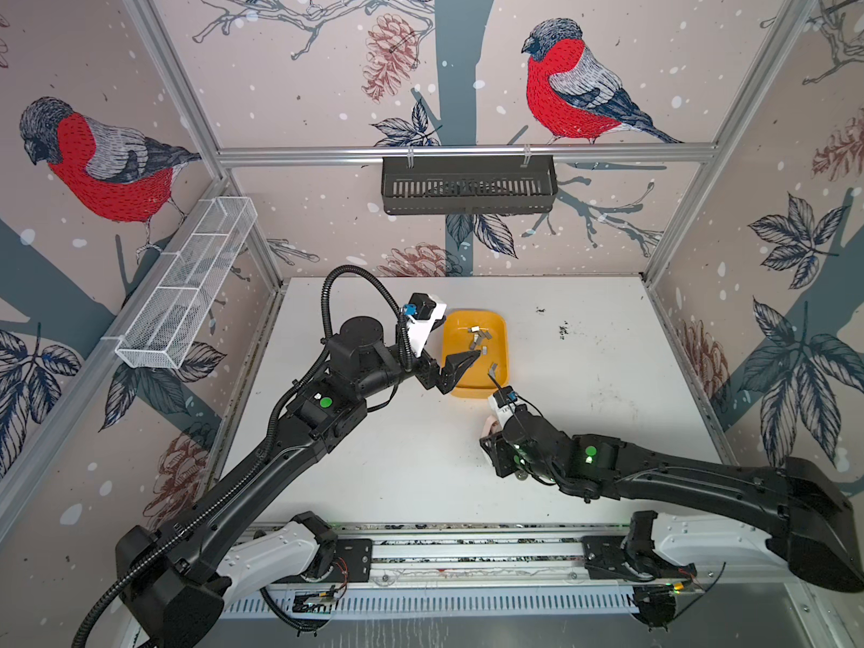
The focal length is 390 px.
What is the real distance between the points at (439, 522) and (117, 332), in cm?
68.5
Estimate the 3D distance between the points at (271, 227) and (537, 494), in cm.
97.7
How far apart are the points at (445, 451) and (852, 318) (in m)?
0.76
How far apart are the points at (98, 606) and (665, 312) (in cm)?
132.6
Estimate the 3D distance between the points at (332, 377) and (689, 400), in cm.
88.7
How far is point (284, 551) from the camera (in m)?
0.57
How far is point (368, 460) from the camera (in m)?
0.88
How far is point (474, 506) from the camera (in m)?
0.82
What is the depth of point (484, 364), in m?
1.03
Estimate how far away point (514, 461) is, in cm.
67.6
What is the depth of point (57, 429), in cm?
54.4
